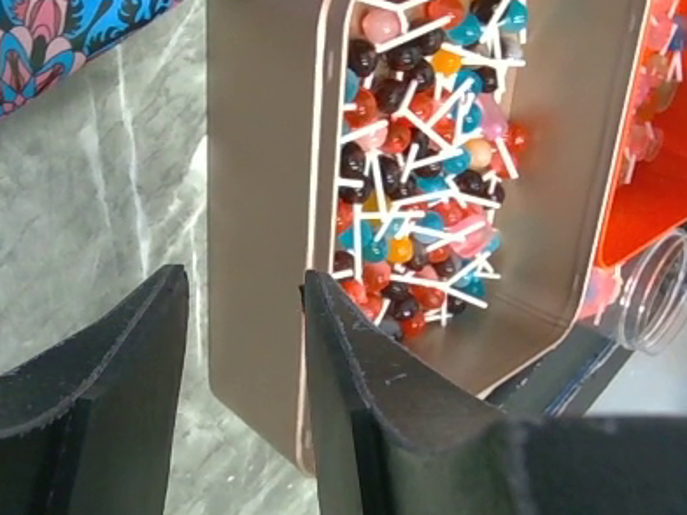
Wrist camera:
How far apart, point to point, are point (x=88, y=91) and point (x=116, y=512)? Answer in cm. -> 13.8 cm
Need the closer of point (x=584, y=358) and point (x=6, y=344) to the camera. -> Point (x=6, y=344)
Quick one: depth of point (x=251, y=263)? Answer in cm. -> 22.8 cm
